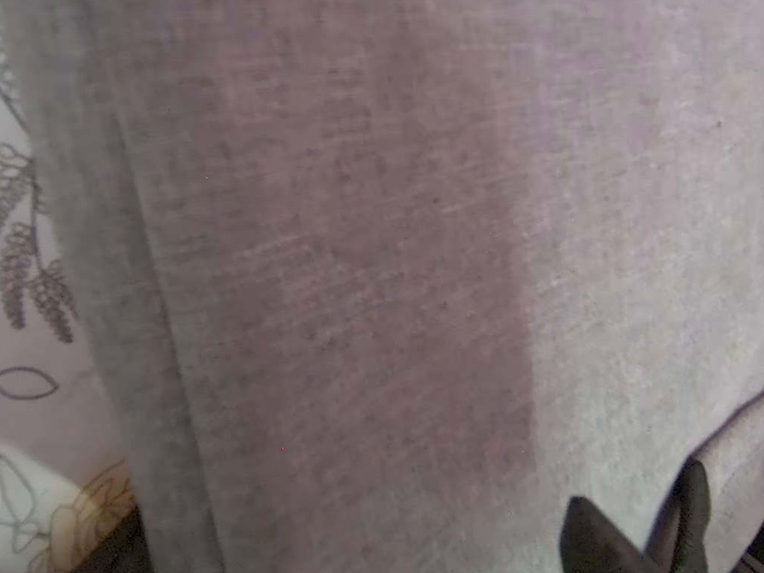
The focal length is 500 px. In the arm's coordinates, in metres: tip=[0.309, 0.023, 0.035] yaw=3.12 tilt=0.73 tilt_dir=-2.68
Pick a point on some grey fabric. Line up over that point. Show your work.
Grey fabric: at (440, 36)
Going straight down, the gripper lands at: (305, 455)
Error right in the image ~ 0.006 m
Error up in the image ~ 0.080 m
Image right, in the arm's axes = (cos(yaw), sin(yaw)) = (cos(3.12), sin(3.12)) = (-1.000, 0.022)
Image up, in the arm's axes = (-sin(yaw), cos(yaw)) = (-0.022, -1.000)
Move = error right * image right + error up * image up = 0.006 * (-1.000, 0.022) + 0.080 * (-0.022, -1.000) = (-0.008, -0.080) m
Target = tip + move = (0.309, 0.023) + (-0.008, -0.080) = (0.301, -0.057) m
Distance to move = sqrt((-0.008)**2 + (-0.080)**2) = 0.080 m
Lined up to begin with (within 0.02 m)? 0.080 >= 0.02, so no
